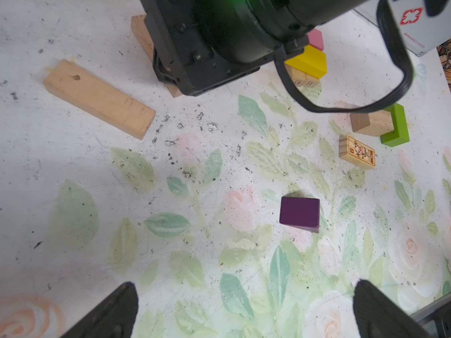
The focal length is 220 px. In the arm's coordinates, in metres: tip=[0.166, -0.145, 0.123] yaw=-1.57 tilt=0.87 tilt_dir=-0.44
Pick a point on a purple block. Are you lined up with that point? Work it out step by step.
Purple block: at (298, 214)
Going straight down, the gripper lands at: (183, 270)
Offset right in the picture: about 0.117 m
Offset up in the picture: about 0.047 m
Picture right, in the arm's axes = (cos(yaw), sin(yaw)) = (cos(-1.57), sin(-1.57)) = (0.001, -1.000)
Picture up, in the arm's axes = (-sin(yaw), cos(yaw)) = (1.000, 0.001)
Move = offset right * picture right + offset up * picture up = 0.117 * (0.001, -1.000) + 0.047 * (1.000, 0.001) = (0.047, -0.117) m
New position = tip + move = (0.166, -0.145) + (0.047, -0.117) = (0.213, -0.262) m
Distance to move = sqrt(0.047^2 + (-0.117)^2) = 0.126 m
Lined up (within 0.02 m)? 0.126 >= 0.02, so no
